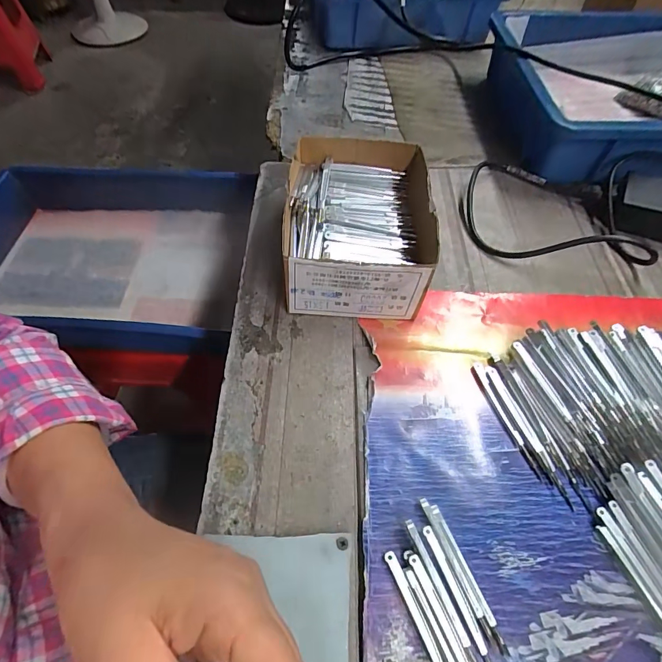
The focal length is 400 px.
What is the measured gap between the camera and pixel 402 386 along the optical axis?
315 mm

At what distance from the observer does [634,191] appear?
40.6 cm

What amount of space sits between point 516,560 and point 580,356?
16.0 centimetres

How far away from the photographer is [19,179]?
0.597 m

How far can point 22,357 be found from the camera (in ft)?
0.871

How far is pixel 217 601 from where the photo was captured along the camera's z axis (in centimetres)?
15.5

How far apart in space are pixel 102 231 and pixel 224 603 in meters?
0.609

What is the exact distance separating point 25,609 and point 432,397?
0.305m

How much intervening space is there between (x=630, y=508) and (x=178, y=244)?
59.3 cm

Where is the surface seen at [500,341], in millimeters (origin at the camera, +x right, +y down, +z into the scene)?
(144, 9, 341)

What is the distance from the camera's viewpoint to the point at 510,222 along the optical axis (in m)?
0.422

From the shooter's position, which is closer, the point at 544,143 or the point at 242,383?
the point at 242,383

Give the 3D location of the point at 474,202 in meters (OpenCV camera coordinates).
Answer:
(0.157, -0.141, 0.437)

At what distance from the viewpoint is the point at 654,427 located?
11.07 inches

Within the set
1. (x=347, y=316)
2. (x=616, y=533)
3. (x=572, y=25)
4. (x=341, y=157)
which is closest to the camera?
(x=616, y=533)

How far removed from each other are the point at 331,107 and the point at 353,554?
0.515 meters

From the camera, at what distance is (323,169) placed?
0.386 m

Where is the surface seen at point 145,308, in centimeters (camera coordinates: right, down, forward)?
(-25.3, -3.1, 54.7)

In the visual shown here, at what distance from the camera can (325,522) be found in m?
0.263

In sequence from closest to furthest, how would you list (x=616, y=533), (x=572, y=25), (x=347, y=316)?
(x=616, y=533), (x=347, y=316), (x=572, y=25)

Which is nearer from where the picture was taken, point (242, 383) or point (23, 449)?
point (23, 449)

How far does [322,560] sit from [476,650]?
3.88 inches

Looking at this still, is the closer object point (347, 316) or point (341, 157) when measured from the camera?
point (347, 316)
